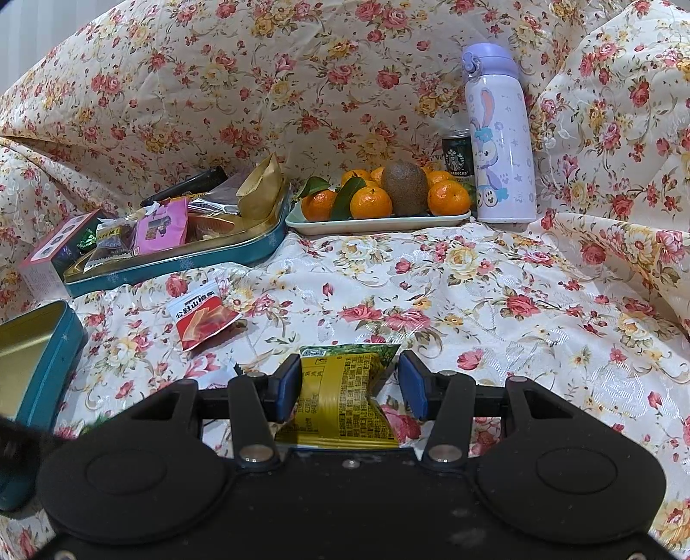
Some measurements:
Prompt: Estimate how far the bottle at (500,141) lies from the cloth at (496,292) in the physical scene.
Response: 15.5 cm

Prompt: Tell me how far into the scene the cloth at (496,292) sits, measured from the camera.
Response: 20.7 cm

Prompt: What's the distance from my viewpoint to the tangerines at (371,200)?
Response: 29.9 cm

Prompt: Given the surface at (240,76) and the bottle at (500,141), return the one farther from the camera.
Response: The surface at (240,76)

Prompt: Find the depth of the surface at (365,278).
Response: 24.0 cm

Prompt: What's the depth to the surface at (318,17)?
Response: 26.8 cm

